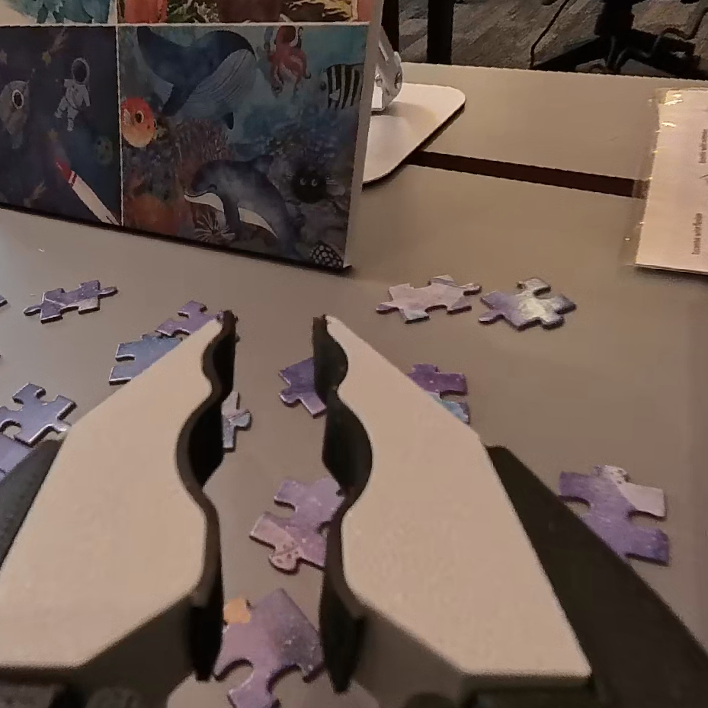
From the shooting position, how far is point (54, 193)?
1.257 ft

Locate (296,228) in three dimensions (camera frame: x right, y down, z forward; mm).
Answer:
(-33, -65, 320)

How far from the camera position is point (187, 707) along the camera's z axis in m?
0.164

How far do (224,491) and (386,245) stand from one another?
17.2 cm

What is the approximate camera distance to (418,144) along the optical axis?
0.424 m

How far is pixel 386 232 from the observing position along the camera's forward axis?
1.140 feet

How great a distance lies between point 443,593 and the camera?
0.072 metres

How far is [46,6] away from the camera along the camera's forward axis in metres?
0.344

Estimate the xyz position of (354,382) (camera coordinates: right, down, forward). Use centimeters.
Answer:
(-0.1, 0.5, 10.8)

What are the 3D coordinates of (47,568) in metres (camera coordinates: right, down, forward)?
(-0.037, 0.026, 0.069)

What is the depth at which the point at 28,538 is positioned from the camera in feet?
0.236

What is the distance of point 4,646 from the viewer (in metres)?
0.060

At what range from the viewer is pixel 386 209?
0.367 m
